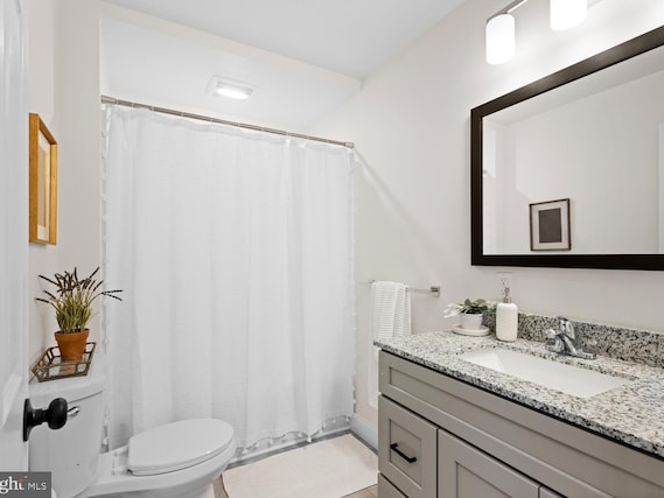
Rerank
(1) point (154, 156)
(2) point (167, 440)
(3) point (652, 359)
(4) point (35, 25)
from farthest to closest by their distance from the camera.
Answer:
(1) point (154, 156) > (2) point (167, 440) > (4) point (35, 25) > (3) point (652, 359)

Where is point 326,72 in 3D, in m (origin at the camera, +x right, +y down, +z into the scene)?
(-0.04, -1.15, 2.40)

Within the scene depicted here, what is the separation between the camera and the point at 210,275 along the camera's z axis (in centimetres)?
205

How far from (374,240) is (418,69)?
1.04m

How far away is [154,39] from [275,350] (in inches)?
72.5

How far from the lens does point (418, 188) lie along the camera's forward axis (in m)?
2.04

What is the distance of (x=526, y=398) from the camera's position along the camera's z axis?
0.88m

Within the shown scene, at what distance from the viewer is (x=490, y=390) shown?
3.21ft

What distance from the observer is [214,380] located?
206 centimetres

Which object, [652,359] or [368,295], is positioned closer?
[652,359]

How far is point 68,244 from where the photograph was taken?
1.73m

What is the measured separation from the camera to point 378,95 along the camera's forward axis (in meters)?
2.34

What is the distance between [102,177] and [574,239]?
2.07m

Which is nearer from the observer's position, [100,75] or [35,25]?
[35,25]

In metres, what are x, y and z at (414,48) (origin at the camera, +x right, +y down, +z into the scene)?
(0.47, -1.14, 2.06)

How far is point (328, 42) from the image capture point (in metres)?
2.10

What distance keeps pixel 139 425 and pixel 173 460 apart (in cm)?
51

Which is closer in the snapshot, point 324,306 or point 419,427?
point 419,427

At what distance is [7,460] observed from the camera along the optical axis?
1.79 feet

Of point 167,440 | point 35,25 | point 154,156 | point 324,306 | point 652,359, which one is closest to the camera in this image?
point 652,359

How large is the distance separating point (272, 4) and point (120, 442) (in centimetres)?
231

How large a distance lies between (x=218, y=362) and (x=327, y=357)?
2.28 feet

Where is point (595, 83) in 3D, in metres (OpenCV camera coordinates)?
(0.92, -0.58, 1.25)
